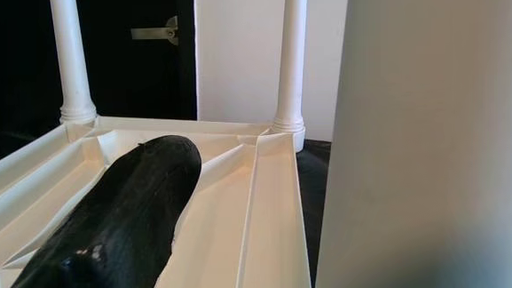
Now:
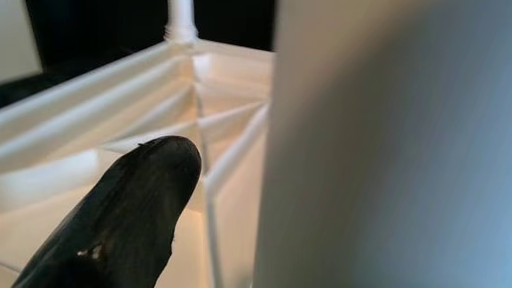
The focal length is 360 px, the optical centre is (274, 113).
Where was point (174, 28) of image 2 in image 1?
[71, 108]
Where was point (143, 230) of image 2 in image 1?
on the gripper
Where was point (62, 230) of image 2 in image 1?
on the gripper
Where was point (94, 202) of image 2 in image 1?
on the gripper
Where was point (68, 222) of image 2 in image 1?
on the gripper
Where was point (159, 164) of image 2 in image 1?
on the gripper
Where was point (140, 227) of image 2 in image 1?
on the gripper
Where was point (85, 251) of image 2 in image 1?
on the gripper
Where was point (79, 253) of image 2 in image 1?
on the gripper
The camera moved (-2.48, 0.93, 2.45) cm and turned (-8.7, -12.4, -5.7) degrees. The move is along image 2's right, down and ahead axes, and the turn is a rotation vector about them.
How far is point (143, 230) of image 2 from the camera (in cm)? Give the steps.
Match in image 1: it moves with the camera, so can't triangulate
Estimated depth ≈ 6.7 cm
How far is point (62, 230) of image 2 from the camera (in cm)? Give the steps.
Match in image 1: it moves with the camera, so can't triangulate
Estimated depth ≈ 6.1 cm
